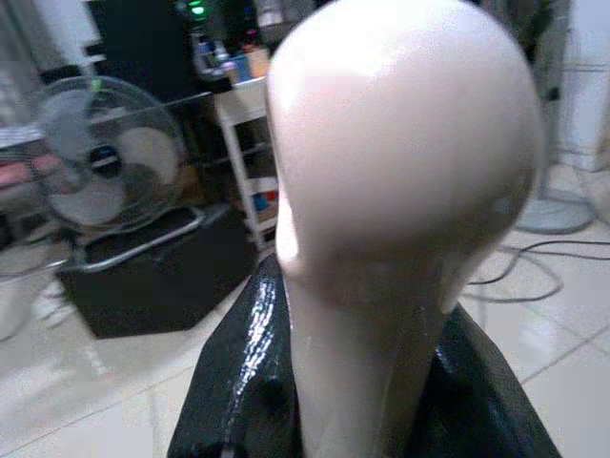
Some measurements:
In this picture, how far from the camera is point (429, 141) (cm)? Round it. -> 6 cm
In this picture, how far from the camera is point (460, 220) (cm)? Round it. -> 6 cm
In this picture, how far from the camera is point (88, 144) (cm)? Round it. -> 98 cm
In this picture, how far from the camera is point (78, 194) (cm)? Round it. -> 100 cm
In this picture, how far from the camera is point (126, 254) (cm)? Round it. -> 106 cm
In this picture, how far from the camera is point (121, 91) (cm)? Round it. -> 100 cm
